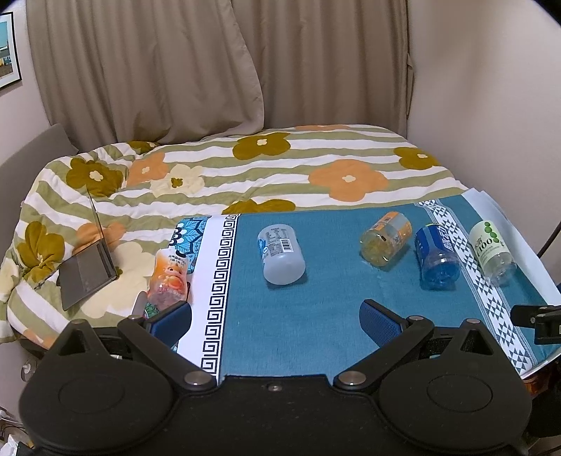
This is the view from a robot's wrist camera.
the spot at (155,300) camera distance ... 33.1 centimetres
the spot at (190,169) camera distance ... 108.1 centimetres
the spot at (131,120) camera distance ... 125.3 centimetres
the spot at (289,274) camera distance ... 36.4 centimetres
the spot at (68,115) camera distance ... 107.9 centimetres
